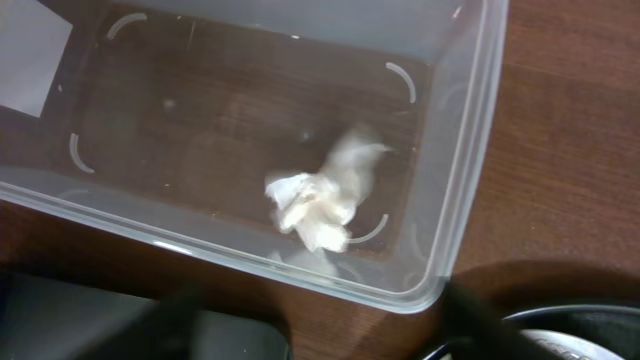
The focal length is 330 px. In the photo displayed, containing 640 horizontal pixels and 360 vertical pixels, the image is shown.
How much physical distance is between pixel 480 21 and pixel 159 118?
0.25 metres

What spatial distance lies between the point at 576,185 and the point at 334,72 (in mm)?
204

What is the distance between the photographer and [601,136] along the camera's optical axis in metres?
0.24

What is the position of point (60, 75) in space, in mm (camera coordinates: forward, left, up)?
(285, 231, 93)

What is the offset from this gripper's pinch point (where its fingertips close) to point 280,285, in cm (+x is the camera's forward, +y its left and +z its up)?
(15.2, 3.0, -4.6)

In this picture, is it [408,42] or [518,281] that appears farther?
[408,42]

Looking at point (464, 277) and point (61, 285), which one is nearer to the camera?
point (464, 277)

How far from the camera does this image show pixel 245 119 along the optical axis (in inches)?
10.57

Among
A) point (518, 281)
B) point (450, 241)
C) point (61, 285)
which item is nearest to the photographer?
point (450, 241)

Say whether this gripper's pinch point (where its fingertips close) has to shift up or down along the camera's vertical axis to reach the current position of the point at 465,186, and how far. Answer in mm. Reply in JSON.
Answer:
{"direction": "up", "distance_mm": 31}

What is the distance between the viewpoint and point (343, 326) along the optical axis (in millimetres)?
239

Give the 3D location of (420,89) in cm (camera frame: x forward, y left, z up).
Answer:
(25.9, -8.0, 7.3)

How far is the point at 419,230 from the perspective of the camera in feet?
0.80

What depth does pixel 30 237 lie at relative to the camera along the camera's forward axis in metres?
0.27

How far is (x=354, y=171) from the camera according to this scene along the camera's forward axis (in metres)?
0.25

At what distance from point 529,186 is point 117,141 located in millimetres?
335

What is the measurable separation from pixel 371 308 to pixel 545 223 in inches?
5.64

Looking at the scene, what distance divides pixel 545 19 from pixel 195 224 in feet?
1.07

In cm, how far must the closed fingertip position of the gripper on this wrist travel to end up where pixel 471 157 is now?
10.0

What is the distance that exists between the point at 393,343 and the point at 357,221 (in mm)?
92

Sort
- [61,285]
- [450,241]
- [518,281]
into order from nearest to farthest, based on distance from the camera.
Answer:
[450,241], [518,281], [61,285]

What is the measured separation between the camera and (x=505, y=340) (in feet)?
0.20

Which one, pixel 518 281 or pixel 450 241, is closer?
pixel 450 241

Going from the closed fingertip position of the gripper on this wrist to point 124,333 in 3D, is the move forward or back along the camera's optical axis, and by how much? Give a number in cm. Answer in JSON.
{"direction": "back", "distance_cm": 3.3}

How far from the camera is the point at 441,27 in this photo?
26.2 cm

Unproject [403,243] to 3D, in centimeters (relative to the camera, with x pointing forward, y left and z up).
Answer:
(24.4, -6.2, -4.7)

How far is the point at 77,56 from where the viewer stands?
0.949 feet
